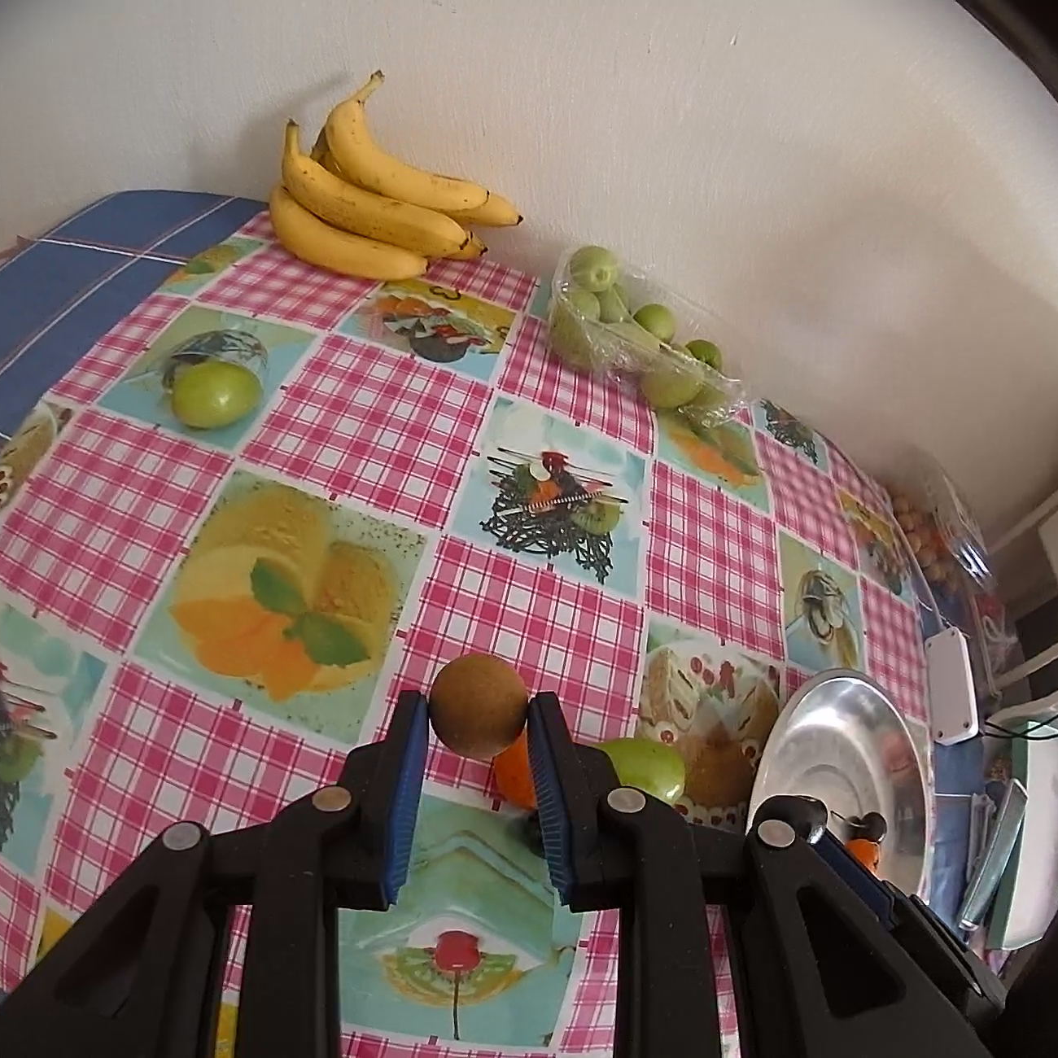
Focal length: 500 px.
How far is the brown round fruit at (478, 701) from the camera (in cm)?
12.4
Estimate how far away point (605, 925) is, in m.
0.186
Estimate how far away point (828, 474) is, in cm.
42.5
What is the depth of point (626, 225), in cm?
35.6
